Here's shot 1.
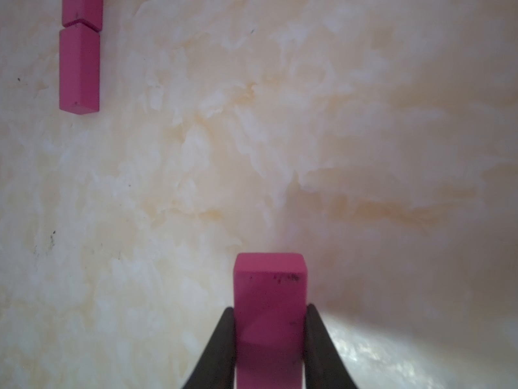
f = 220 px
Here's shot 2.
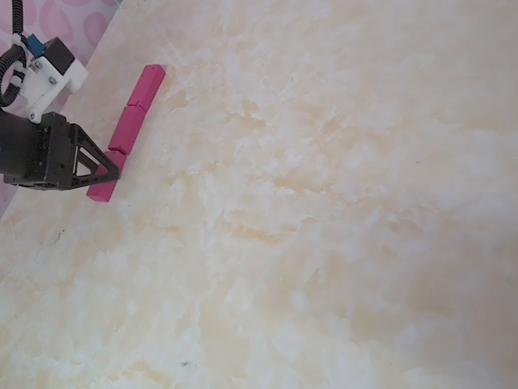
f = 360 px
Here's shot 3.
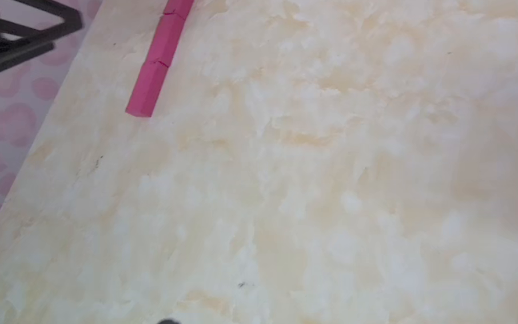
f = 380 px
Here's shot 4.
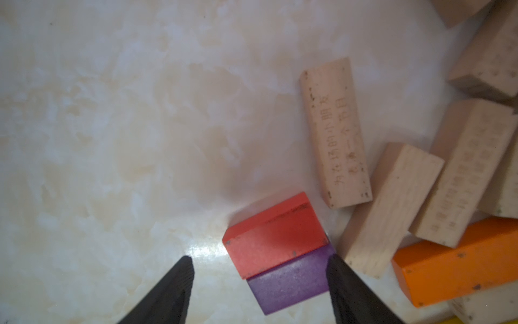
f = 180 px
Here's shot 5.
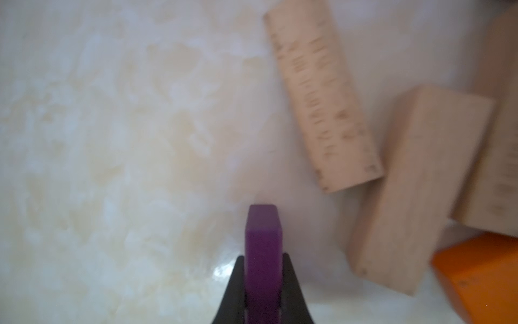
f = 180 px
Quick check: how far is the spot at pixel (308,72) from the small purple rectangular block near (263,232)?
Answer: about 6.3 centimeters
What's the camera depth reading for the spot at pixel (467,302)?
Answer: about 7.0 centimeters
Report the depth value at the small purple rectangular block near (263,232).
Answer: about 7.0 centimeters
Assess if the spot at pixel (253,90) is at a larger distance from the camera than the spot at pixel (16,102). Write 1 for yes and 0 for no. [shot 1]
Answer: 0
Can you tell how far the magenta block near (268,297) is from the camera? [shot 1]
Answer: about 7.7 centimeters
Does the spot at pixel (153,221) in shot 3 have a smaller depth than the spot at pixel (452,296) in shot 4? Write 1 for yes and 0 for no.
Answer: 0
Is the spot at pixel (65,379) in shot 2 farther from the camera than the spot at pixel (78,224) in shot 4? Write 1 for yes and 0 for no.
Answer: 1
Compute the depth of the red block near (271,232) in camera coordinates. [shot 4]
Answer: about 11.4 centimeters
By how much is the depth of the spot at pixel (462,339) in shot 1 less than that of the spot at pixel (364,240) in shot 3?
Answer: 18.2 centimeters
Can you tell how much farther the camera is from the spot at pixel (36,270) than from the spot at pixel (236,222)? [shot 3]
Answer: about 16.3 centimeters
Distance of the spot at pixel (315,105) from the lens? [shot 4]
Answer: about 10.0 centimeters
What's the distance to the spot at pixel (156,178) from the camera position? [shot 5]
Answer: about 11.1 centimeters
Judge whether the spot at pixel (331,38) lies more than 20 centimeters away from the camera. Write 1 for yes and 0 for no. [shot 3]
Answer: 1
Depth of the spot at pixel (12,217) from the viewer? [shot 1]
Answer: about 25.0 centimeters
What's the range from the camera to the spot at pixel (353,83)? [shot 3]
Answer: about 31.8 centimeters
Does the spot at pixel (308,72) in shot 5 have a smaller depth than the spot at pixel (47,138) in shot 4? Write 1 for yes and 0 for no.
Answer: 1
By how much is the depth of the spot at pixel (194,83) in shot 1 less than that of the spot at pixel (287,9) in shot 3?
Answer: 24.3 centimeters
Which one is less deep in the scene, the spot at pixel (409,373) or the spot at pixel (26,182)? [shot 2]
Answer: the spot at pixel (409,373)
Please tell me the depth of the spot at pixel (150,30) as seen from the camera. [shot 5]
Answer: about 10.2 centimeters
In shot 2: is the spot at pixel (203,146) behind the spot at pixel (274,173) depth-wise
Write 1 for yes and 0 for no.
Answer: 1
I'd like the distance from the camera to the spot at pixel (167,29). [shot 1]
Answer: about 16.0 centimeters
